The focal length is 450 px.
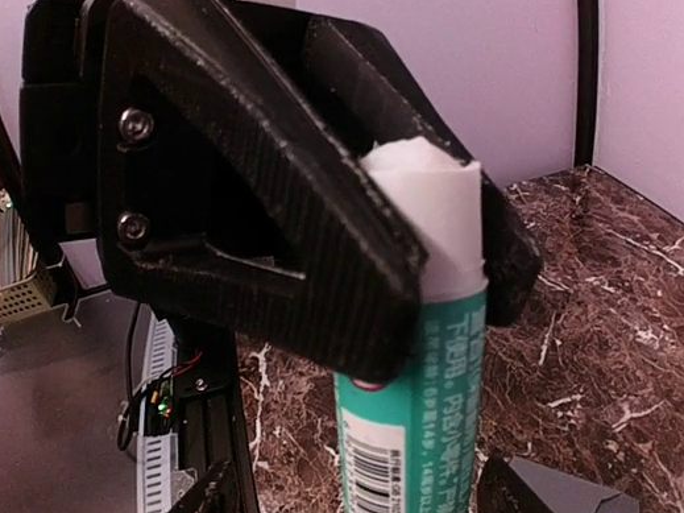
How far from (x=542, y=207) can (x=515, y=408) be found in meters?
0.398

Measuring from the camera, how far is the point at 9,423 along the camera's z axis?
48.2 cm

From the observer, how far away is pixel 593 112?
76.9cm

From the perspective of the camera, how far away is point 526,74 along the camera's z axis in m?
0.721

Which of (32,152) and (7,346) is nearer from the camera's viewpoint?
(32,152)

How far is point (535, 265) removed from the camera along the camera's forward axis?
6.2 centimetres

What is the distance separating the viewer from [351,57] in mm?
86

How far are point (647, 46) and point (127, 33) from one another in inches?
31.65

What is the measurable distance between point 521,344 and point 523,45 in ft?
1.737

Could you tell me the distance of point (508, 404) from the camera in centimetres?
41.8

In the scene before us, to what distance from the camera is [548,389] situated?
421 mm

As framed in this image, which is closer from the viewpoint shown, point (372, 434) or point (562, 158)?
point (372, 434)

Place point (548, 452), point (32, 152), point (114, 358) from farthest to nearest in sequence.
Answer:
point (114, 358) > point (548, 452) > point (32, 152)

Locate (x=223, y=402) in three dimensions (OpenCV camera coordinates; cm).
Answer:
(-13.4, 16.5, 48.1)

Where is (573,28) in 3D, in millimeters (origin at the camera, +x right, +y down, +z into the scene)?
(430, -426, 692)

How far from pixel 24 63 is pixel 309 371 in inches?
18.25

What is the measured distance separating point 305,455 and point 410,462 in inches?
15.49

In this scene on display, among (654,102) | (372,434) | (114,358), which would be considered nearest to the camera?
(372,434)

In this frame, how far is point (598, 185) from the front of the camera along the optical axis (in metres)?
0.721

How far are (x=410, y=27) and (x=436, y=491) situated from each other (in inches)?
27.41

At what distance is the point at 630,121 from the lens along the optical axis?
679mm

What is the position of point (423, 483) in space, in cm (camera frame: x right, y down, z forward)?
(1.2, 3.3, 6.0)

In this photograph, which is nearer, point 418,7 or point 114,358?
point 114,358
